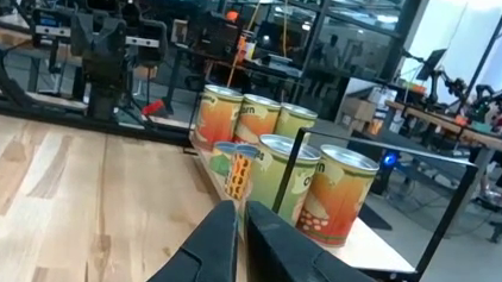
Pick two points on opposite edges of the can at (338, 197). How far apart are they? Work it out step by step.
Real size ≈ 5.9 cm
Opposite edges: (310, 188), (361, 205)
Size in pixels = √((361 − 310)² + (205 − 188)²) = 54 px
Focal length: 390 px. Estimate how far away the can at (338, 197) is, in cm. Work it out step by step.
Depth = focal length × real size / size in pixels = 390 × 5.9 / 54 = 42.6 cm
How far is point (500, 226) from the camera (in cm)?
311.9
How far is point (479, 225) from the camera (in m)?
3.083
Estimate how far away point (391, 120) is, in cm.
369.0
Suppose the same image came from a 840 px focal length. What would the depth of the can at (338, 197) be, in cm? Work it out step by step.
Depth = focal length × real size / size in pixels = 840 × 5.9 / 54 = 91.8 cm
